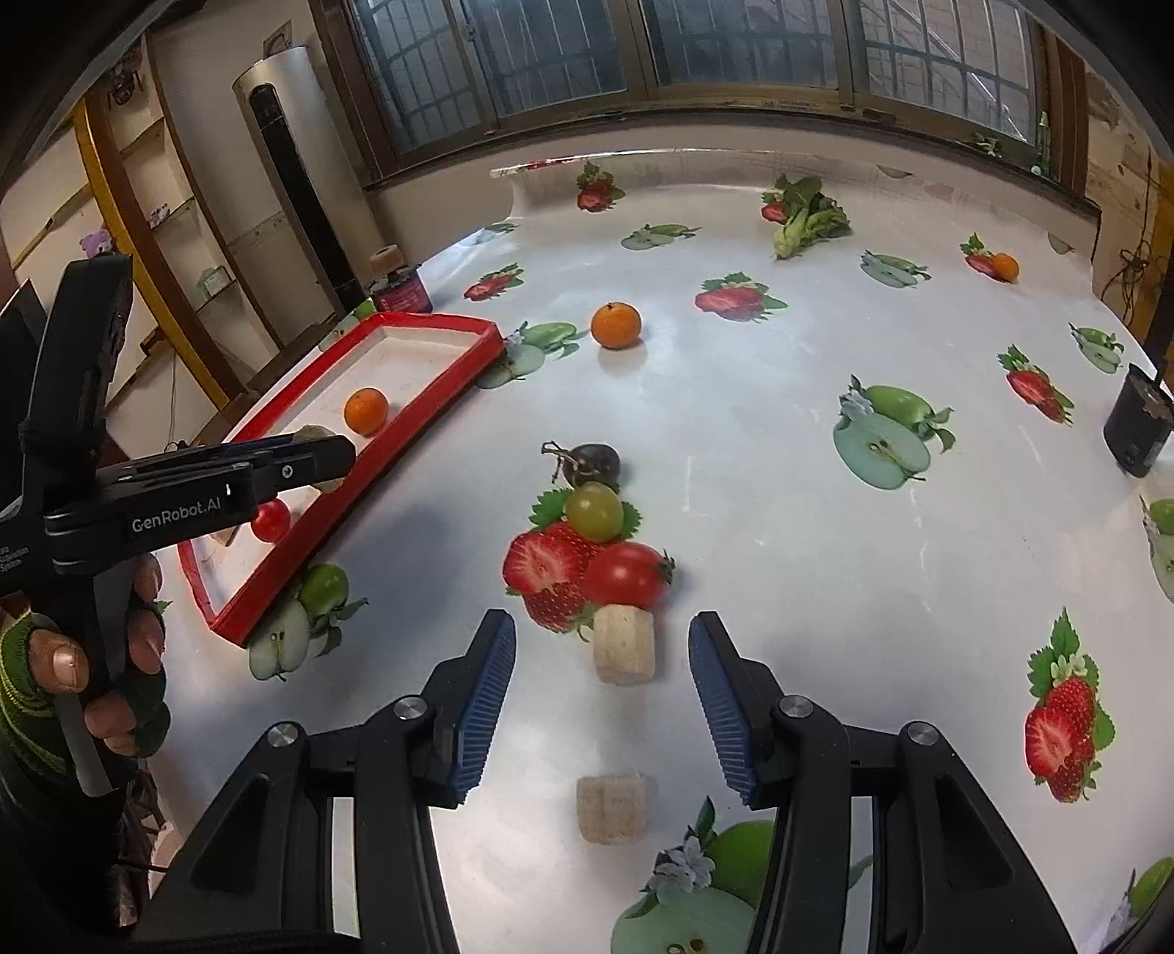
Operator: which one is more distant the small pale block at column 609, row 803 or the small red fruit at column 540, row 561
A: the small red fruit
B: the small pale block
Robot: A
Operator: Judging by the image, how wide do you think the small red fruit at column 540, row 561 is?
A: 2 cm
B: 4 cm
Robot: B
Operator: Find the real distance, not the image one, between the small pale block at column 609, row 803 and the small red fruit at column 540, row 561.
A: 3 cm
B: 2 cm
C: 12 cm
D: 6 cm
Robot: C
